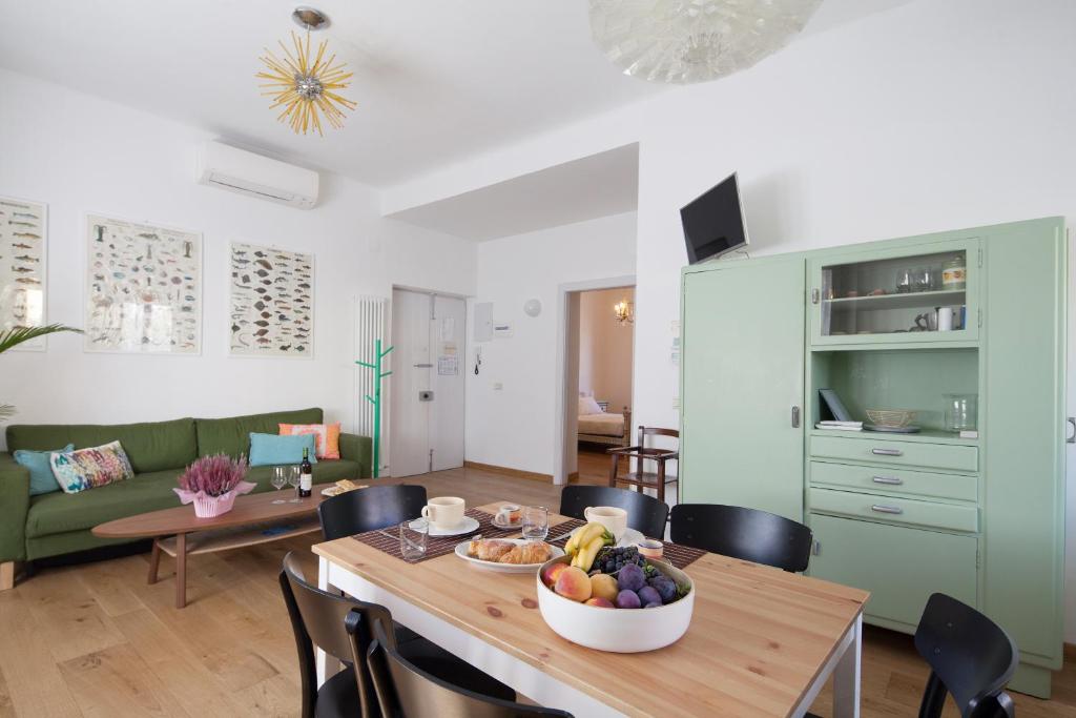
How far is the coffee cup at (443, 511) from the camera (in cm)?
157.2
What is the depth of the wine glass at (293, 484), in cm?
343.9
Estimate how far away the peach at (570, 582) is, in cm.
96.6
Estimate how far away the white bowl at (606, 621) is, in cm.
93.2
